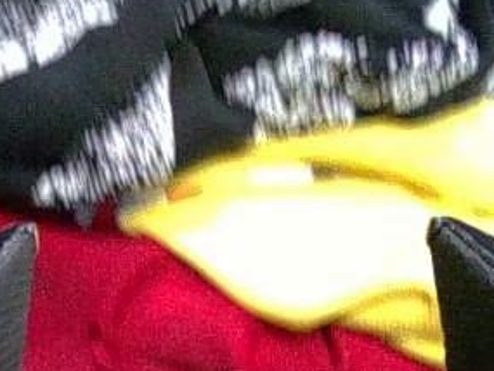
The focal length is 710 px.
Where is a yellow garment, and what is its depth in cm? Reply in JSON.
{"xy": [305, 227], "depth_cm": 22.3}
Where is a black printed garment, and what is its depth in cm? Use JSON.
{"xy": [148, 2], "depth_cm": 18.8}
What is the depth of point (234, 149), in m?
0.22
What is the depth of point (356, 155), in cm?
23.1
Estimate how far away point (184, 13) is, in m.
0.20
